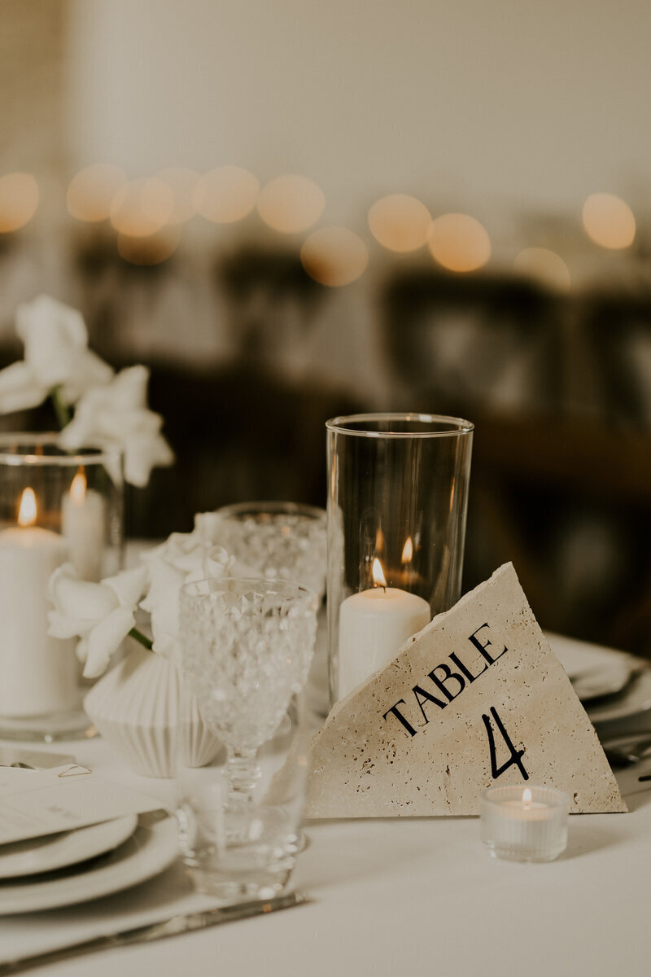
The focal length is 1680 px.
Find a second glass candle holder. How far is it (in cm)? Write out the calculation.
Position in the image: (391, 534)
Endpoints: (346, 694), (414, 415)
Size in pixels = sqrt((414 - 346)^2 + (694 - 415)^2) = 287 px
True size ≈ 17.8 cm
Distance = focal length * true size / size in pixels = 1680 * 17.8 / 287 = 104.2 cm
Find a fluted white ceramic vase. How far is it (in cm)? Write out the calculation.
Position in the image: (150, 715)
Endpoints: (109, 671), (196, 766)
Size in pixels = sqrt((196 - 109)^2 + (766 - 671)^2) = 129 px
True size ≈ 7.7 cm
Distance = focal length * true size / size in pixels = 1680 * 7.7 / 129 = 100.3 cm
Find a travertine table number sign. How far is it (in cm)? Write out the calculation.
Position in the image: (460, 719)
Endpoints: (312, 768), (569, 687)
Size in pixels = sqrt((569 - 312)^2 + (768 - 687)^2) = 269 px
True size ≈ 15.7 cm
Distance = focal length * true size / size in pixels = 1680 * 15.7 / 269 = 98.1 cm
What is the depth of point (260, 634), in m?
0.895
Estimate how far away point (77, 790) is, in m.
0.929
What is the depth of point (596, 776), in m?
0.978
